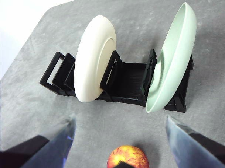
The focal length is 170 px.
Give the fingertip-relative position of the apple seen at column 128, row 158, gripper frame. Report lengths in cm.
1.2 cm right / 14.1 cm down / 10.3 cm forward.
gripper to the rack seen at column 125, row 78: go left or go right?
Right.
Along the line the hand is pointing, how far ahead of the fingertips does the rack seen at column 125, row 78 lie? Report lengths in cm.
31.0 cm.
